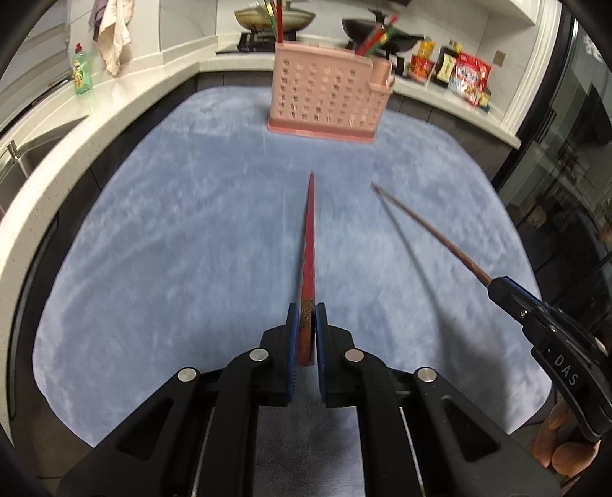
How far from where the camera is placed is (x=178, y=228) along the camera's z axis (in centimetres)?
21.1

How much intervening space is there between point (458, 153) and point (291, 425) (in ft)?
1.947

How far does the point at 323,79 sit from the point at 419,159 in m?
0.220

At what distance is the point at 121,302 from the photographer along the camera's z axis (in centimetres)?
15.8

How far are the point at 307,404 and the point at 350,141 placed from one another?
0.368m

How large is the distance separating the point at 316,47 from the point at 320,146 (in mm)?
172

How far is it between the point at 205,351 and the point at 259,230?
123 millimetres

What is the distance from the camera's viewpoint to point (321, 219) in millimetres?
246

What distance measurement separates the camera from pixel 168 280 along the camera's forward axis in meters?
0.180

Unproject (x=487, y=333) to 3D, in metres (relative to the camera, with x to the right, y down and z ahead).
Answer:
(0.204, 0.097, 0.196)

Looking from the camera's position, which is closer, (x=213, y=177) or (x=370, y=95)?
(x=213, y=177)

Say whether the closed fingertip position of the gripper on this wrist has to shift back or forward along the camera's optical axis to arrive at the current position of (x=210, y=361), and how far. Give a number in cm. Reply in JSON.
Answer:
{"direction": "forward", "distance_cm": 2.1}

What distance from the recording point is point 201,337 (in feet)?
0.525

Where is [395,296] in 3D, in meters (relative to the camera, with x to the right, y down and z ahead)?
(0.083, 0.045, 0.208)

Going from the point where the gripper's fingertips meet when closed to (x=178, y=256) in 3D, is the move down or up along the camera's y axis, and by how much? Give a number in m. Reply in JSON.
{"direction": "up", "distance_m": 0.027}

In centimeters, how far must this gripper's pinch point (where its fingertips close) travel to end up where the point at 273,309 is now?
6.1

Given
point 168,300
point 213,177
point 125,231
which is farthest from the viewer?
point 213,177

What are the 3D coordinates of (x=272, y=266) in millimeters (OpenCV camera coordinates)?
(-30, 16, 206)

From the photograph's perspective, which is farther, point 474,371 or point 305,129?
point 305,129

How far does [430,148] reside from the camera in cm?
41.4

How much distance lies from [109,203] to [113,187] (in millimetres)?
33

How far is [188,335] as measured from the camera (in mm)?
159

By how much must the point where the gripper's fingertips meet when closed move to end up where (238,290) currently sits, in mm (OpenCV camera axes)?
(-57, 1, 57)

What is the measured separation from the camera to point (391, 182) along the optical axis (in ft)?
1.010

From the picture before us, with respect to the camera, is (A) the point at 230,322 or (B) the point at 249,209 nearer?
(A) the point at 230,322

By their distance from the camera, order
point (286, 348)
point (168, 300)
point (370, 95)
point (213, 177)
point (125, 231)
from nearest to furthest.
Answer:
1. point (286, 348)
2. point (168, 300)
3. point (125, 231)
4. point (213, 177)
5. point (370, 95)

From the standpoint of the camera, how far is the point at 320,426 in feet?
0.447
